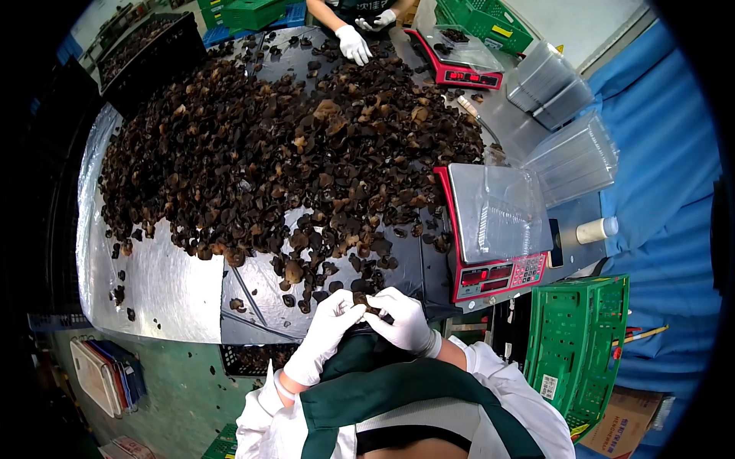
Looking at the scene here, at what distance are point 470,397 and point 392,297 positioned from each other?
7.11 inches

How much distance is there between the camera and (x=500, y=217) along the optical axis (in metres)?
0.469

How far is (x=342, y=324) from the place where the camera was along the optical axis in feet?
1.101

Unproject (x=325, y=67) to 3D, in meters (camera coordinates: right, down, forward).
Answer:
(-0.140, -0.550, 0.619)

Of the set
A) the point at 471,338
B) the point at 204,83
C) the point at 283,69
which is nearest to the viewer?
the point at 204,83

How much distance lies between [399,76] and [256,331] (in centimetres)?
79.3

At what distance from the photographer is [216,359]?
3.666 feet

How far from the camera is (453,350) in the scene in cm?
33.9

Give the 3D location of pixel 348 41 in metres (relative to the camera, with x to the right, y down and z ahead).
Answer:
(-0.061, -0.595, 0.542)

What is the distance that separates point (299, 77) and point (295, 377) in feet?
2.579

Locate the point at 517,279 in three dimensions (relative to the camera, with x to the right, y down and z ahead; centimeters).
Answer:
(38.0, 11.2, 51.0)

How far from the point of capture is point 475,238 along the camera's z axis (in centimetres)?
45.3

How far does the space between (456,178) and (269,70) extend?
0.682 meters

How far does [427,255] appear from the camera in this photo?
54.5cm

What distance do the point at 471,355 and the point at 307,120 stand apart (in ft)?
1.846

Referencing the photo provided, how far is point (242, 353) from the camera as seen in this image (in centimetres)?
101.8

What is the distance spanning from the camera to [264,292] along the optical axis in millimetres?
478

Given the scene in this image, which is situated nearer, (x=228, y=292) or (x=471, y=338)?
(x=228, y=292)

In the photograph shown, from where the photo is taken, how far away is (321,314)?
1.136ft

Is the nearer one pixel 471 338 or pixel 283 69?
pixel 283 69

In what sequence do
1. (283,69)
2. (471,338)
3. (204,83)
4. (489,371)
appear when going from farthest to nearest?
(471,338) → (283,69) → (204,83) → (489,371)

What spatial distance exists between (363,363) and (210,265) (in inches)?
16.48
